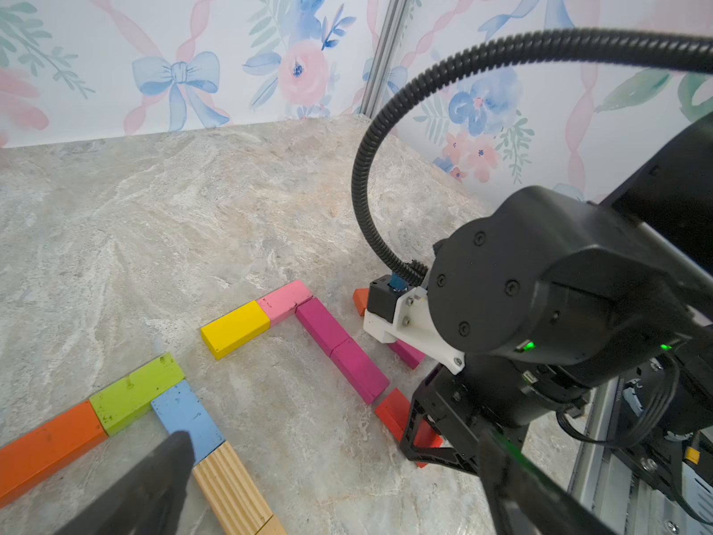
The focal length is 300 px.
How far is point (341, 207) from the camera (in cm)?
48.5
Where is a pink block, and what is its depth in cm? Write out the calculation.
Pixel: (281, 302)
Edges: (265, 312), (307, 288)
Size in pixels = sqrt((307 - 265)^2 + (312 - 288)^2) = 48 px
Actual size ≈ 5.4 cm
Depth = focal length * actual size / size in pixels = 300 * 5.4 / 48 = 33.8 cm
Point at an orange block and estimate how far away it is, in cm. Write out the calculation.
Pixel: (32, 458)
Edges: (28, 433), (52, 474)
Size in pixels = sqrt((52 - 28)^2 + (474 - 433)^2) = 48 px
Actual size ≈ 3.1 cm
Depth = focal length * actual size / size in pixels = 300 * 3.1 / 48 = 19.4 cm
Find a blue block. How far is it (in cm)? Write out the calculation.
Pixel: (178, 407)
Edges: (166, 391), (209, 453)
Size in pixels = sqrt((209 - 166)^2 + (453 - 391)^2) = 75 px
Actual size ≈ 5.7 cm
Depth = focal length * actual size / size in pixels = 300 * 5.7 / 75 = 22.8 cm
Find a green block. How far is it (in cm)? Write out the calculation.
Pixel: (121, 404)
Edges: (128, 376), (149, 410)
Size in pixels = sqrt((149 - 128)^2 + (410 - 376)^2) = 40 px
Actual size ≈ 3.0 cm
Depth = focal length * actual size / size in pixels = 300 * 3.0 / 40 = 22.5 cm
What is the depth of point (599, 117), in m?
0.509
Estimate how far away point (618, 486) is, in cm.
29.5
